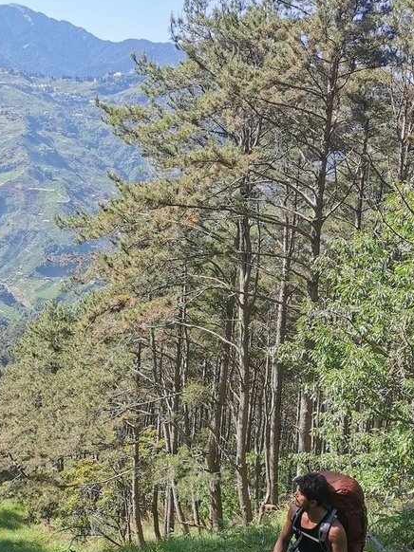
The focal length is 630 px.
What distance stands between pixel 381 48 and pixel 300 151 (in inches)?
130

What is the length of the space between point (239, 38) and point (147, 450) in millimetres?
13185

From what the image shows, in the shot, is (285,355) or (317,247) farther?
(317,247)

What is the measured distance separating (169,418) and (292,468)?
243 inches

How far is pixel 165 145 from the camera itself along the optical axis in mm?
16599

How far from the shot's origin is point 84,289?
106ft

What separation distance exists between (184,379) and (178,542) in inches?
643

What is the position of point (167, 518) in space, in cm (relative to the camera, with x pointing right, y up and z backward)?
(-158, -972, -2455)

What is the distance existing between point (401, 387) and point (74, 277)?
9.43m

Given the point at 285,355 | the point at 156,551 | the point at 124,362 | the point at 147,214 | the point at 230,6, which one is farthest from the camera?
the point at 124,362

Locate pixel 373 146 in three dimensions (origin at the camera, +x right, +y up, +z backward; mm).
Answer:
(4807, 3720, -18535)

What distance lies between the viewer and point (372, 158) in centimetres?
1773

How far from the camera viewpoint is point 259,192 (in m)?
15.2

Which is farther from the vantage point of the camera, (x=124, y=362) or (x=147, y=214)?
(x=124, y=362)

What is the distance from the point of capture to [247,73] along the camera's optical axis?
12.6 m

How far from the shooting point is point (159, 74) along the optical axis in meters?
17.1

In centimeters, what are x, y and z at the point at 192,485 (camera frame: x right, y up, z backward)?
(-40, -563, -1655)

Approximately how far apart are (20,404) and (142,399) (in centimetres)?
2154

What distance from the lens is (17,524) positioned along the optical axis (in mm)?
31227

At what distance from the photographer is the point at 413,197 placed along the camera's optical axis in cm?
914

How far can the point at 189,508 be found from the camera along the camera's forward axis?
3093 centimetres

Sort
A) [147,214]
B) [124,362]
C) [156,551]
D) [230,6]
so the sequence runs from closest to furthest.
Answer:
[156,551], [147,214], [230,6], [124,362]

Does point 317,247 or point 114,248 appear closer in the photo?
point 317,247
